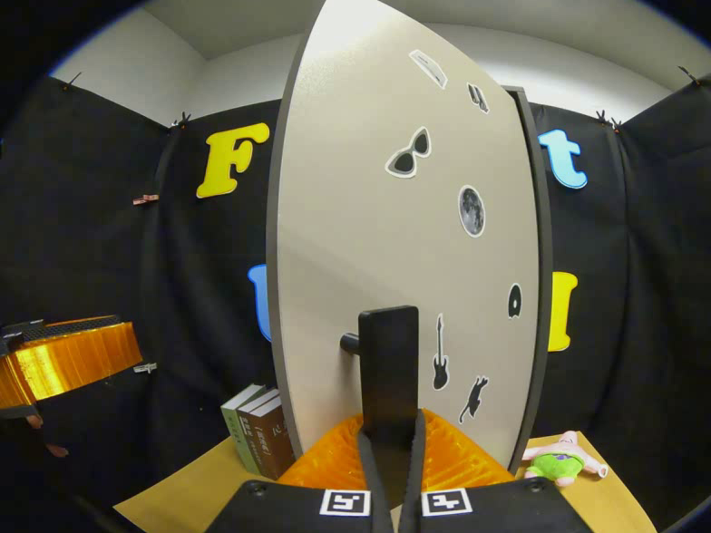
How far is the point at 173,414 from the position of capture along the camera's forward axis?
2.611ft

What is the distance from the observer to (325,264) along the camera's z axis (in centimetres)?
14.1

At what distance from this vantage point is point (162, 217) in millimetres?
880

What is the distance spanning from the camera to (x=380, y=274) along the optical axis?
0.529ft

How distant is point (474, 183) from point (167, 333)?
40.36 inches

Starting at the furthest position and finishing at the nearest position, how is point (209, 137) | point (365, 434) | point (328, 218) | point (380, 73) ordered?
point (209, 137), point (380, 73), point (328, 218), point (365, 434)

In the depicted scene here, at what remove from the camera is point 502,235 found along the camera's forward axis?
0.833 feet

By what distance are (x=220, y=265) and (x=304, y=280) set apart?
798 millimetres

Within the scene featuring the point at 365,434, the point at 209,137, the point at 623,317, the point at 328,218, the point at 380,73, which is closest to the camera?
the point at 365,434

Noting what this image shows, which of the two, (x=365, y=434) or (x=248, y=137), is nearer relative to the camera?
(x=365, y=434)

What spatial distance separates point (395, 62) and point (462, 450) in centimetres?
28.6

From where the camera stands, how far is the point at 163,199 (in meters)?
0.89

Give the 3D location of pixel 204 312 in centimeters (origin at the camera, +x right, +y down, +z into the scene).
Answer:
(-48.1, 15.4, 82.3)

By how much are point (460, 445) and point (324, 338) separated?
0.08 metres

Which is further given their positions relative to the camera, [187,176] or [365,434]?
[187,176]

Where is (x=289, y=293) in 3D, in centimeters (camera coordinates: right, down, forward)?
(-3.0, 1.3, 12.8)

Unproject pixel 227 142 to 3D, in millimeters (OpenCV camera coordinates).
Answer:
(-466, -495, 877)

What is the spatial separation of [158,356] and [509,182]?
3.736 feet

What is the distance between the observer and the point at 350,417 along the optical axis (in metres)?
0.14

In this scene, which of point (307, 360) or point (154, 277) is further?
point (154, 277)

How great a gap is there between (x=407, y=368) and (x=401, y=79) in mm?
227

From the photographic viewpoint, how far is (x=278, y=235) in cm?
12.6

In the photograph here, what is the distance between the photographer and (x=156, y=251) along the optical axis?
0.86 m
